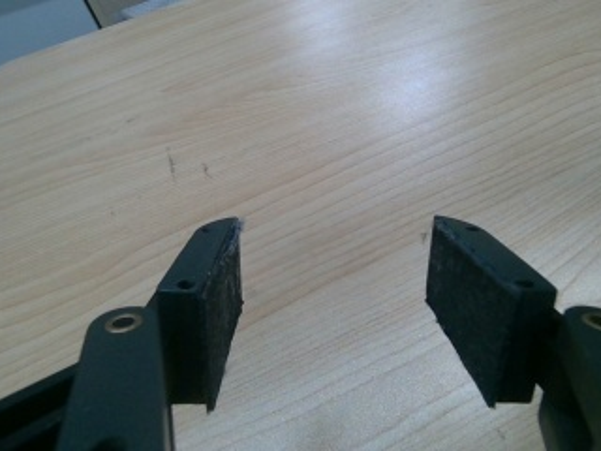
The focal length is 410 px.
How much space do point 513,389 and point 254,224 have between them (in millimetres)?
167

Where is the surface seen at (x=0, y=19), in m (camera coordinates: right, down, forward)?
(-0.838, -0.575, 1.116)

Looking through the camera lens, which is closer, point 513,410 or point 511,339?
point 511,339

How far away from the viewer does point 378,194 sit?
0.742 feet

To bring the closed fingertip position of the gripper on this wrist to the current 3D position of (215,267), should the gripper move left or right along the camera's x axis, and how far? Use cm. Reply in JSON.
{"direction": "left", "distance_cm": 2.5}

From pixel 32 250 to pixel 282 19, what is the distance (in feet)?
0.960

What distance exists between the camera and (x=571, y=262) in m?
0.182

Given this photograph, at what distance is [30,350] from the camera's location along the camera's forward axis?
7.81 inches

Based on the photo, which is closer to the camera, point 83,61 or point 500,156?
point 500,156

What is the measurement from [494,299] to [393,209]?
143 millimetres

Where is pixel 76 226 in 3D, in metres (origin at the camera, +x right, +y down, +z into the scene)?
(-0.139, 0.001, 0.250)

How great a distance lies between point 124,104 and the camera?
1.093 ft

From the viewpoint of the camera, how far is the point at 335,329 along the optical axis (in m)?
0.180

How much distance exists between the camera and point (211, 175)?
0.850ft

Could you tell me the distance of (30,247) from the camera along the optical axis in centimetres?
24.5

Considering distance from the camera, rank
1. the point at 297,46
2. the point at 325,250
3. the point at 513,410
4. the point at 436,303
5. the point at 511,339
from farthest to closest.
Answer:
the point at 297,46 → the point at 325,250 → the point at 513,410 → the point at 436,303 → the point at 511,339

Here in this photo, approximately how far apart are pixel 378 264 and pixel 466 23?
240 millimetres

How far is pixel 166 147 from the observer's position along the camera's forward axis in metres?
0.286

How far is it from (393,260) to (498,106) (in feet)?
0.441

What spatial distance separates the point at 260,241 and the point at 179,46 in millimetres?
263

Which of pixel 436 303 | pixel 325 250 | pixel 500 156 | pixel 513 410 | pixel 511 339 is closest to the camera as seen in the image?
pixel 511 339

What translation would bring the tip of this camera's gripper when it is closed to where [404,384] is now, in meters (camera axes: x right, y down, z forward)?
(0.033, 0.055, 0.047)

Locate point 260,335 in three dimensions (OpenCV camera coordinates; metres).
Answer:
(-0.018, 0.050, 0.184)

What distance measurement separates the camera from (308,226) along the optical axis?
0.219 meters

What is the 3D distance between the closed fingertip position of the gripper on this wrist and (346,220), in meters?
0.106

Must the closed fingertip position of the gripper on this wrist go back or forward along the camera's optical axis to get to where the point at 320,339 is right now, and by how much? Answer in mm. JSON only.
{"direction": "forward", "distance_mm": 65}
